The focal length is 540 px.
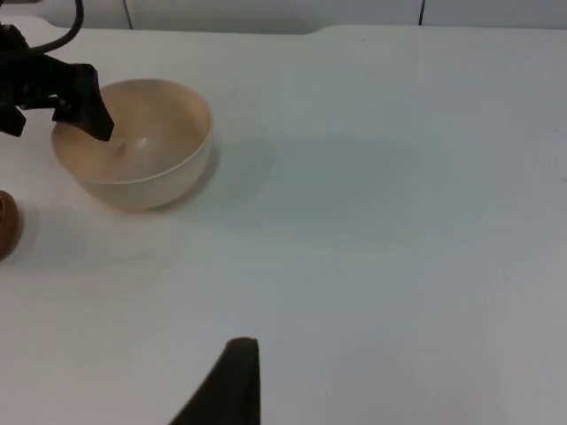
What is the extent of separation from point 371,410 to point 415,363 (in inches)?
2.00

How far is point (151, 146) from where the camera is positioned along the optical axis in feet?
1.857

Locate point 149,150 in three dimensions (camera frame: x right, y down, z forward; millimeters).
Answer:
(-139, -81, 566)

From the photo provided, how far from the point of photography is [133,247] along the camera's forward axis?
0.494 meters

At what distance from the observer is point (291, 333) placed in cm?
43.1

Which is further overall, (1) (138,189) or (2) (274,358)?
(1) (138,189)

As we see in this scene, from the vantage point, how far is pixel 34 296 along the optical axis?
46.3cm

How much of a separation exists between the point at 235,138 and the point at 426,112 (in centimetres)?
21.4

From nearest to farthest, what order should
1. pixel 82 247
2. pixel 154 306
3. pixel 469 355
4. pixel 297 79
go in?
pixel 469 355 < pixel 154 306 < pixel 82 247 < pixel 297 79

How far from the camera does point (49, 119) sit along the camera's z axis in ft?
2.021

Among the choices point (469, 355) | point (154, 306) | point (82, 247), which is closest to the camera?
point (469, 355)

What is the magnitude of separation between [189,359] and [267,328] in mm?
65

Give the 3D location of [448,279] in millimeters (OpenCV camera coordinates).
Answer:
(140, 44, 458)

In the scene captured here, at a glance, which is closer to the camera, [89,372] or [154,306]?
[89,372]

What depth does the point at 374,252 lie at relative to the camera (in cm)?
48.0

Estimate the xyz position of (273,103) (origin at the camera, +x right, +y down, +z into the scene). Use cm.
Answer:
(-1.1, -14.4, 62.3)

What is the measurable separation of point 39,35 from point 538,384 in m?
0.715

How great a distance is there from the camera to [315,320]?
1.435 ft

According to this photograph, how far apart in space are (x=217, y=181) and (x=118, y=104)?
12.4 cm

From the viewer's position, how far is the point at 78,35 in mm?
730

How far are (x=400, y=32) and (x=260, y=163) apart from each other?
0.976 ft

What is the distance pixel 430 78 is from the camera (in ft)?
2.109

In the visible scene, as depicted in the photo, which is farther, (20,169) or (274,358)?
(20,169)
